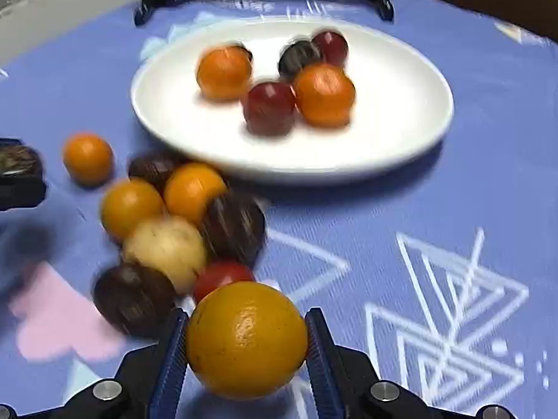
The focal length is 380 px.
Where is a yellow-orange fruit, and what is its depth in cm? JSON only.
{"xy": [246, 338], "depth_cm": 9.8}
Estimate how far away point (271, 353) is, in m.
0.10
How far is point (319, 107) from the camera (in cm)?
25.9
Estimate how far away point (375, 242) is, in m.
0.21
